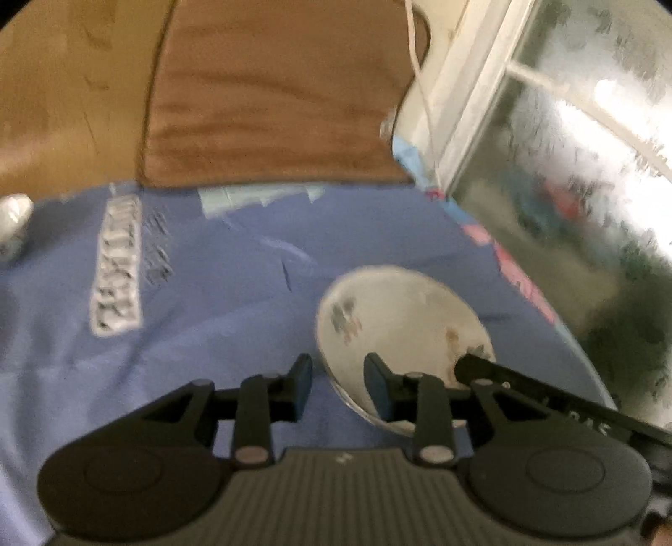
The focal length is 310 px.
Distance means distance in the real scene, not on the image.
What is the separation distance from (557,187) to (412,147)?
26.2 centimetres

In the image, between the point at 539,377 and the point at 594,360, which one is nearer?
the point at 539,377

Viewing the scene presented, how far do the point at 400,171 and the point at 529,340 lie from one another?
30.6 cm

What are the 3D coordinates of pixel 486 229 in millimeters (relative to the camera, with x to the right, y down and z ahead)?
(262, -110, 533)

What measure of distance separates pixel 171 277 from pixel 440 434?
0.630ft

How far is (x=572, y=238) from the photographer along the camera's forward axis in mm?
386

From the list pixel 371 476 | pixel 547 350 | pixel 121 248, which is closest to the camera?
pixel 371 476

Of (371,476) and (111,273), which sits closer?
(371,476)

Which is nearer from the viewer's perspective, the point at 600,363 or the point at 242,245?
the point at 242,245

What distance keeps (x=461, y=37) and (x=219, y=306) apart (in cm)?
55.0

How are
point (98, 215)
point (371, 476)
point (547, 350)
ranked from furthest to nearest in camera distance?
1. point (547, 350)
2. point (98, 215)
3. point (371, 476)

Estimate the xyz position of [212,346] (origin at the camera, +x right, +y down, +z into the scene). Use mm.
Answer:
(-76, 33, 168)

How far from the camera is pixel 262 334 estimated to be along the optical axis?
0.601ft

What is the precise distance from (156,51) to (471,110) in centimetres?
49.3

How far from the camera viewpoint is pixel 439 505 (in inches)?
1.69

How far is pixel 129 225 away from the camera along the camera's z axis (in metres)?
0.217

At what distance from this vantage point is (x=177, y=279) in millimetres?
191

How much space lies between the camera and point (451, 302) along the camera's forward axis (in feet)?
0.662

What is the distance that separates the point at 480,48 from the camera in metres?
0.373

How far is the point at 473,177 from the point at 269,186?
1.284 ft

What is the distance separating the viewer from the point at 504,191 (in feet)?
1.551

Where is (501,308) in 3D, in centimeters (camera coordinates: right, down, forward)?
(14.9, 1.8, 27.2)

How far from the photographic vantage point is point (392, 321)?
188 mm
